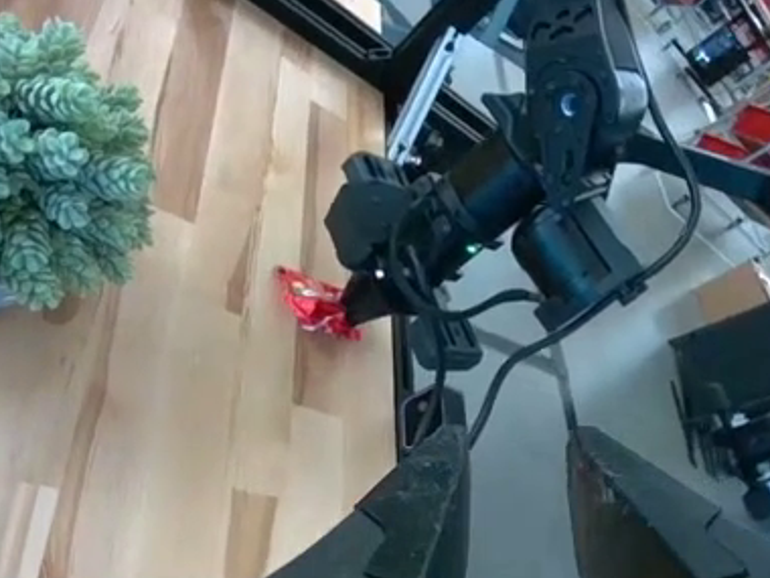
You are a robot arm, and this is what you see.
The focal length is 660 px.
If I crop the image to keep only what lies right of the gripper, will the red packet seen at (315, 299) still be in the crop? no
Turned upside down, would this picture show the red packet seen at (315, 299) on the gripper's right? yes
